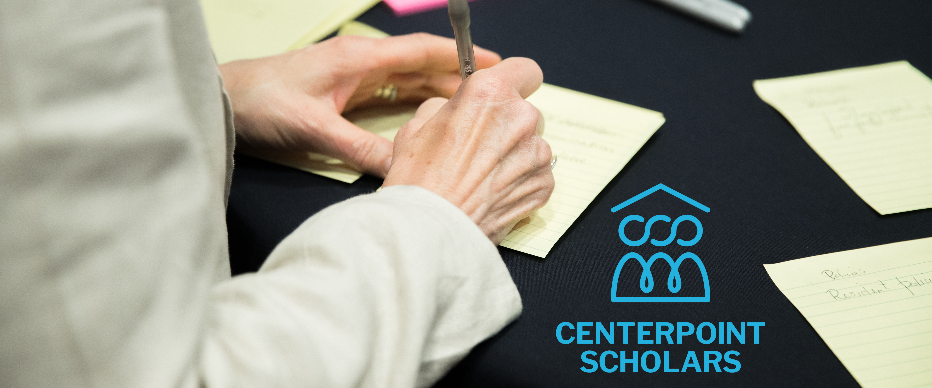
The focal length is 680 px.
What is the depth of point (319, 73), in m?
0.383
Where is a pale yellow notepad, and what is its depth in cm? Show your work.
Position in the image: (568, 137)
Endpoints: (244, 152), (632, 155)
Apparent size = √((632 - 244)² + (155 - 152)²) = 388 px
Physical size ≈ 22.0 cm
Depth = focal length · physical size / apparent size = 680 · 22.0 / 388 = 38.6 cm
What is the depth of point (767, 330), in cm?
30.0
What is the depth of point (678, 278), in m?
0.320
